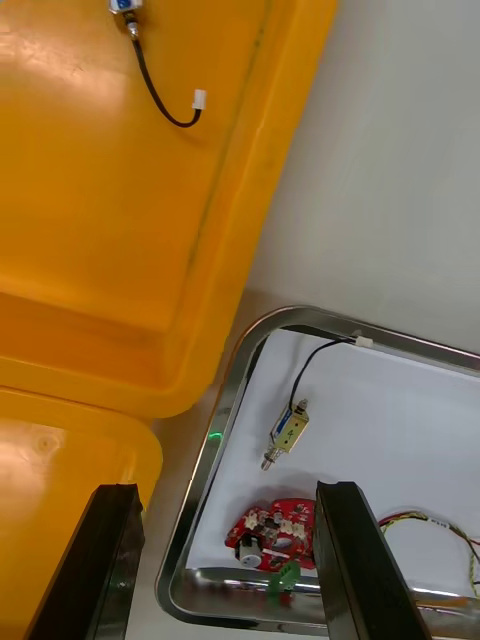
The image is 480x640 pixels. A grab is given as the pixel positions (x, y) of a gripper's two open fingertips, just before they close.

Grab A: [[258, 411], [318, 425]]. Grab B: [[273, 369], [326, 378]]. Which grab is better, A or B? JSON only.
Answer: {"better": "A", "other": "slips"}

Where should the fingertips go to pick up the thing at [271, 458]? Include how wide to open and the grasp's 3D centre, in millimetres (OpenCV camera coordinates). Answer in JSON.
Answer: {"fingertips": [[262, 415], [310, 429]], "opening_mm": 38, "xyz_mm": [40, 79, 278]}

